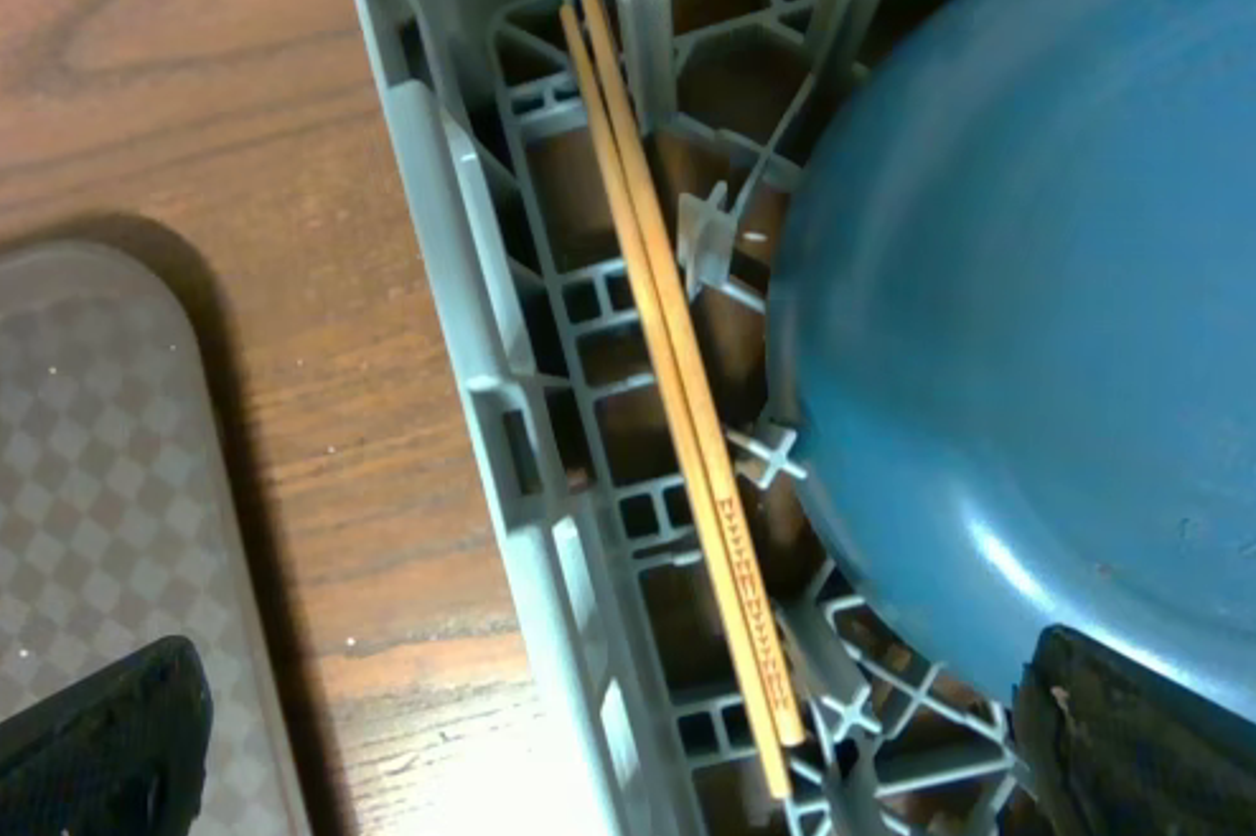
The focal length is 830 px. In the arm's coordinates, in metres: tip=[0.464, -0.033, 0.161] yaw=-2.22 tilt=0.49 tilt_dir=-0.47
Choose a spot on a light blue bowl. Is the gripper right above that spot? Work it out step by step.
Light blue bowl: at (1097, 283)
Spot straight below the gripper: (653, 547)
Offset right in the image ≈ 0.088 m
Offset up in the image ≈ 0.061 m
Image right, in the arm's axes = (cos(yaw), sin(yaw)) = (cos(-2.22), sin(-2.22)) = (-0.605, -0.797)
Image up, in the arm's axes = (-sin(yaw), cos(yaw)) = (0.797, -0.605)
Move = offset right · image right + offset up · image up = 0.088 · (-0.605, -0.797) + 0.061 · (0.797, -0.605) = (-0.005, -0.107) m
Goal = tip + move = (0.464, -0.033) + (-0.005, -0.107) = (0.459, -0.140) m
Distance to move = √((-0.005)² + (-0.107)²) = 0.107 m
Lined up (within 0.02 m)? 0.107 ≥ 0.02, so no
